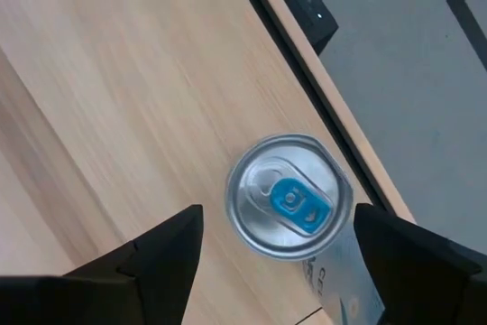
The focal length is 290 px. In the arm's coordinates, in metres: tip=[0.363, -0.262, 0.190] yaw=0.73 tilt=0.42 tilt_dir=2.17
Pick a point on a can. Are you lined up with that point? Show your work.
Can: at (283, 196)
Where the gripper would land: (280, 212)
Gap right in the image: about 0.001 m
Gap up in the image: about 0.006 m
Image right, in the arm's axes = (cos(yaw), sin(yaw)) = (cos(0.73), sin(0.73)) = (0.745, 0.667)
Image up, in the arm's axes = (-sin(yaw), cos(yaw)) = (-0.667, 0.745)
Move = gap right * image right + gap up * image up = 0.001 * (0.745, 0.667) + 0.006 * (-0.667, 0.745) = (-0.003, 0.005) m
Goal = tip + move = (0.363, -0.262) + (-0.003, 0.005) = (0.360, -0.257) m
Length of the move = sqrt((-0.003)^2 + 0.005^2) = 0.006 m
Lined up (within 0.02 m)? 0.006 < 0.02, so yes
